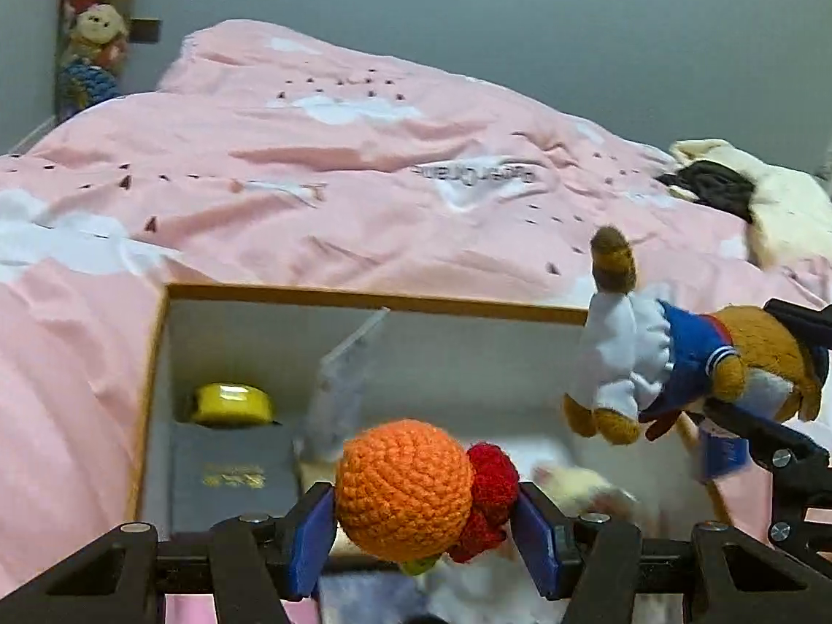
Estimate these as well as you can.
If this photo were flipped vertically, which side would the dark book be on, left or right?
Left.
Which side of the orange crochet toy, left or right from the camera's view, can a gripper come in from sideways with no risk of bumping the dark book?
Right.
If this scene were split into depth-ordered layers for compositing, would the layer for the orange crochet toy sit below the layer for the dark book?
No.
Sorting objects by depth in ascending order, with depth measured from the camera, which comes first, the orange crochet toy or the dark book?
The orange crochet toy.
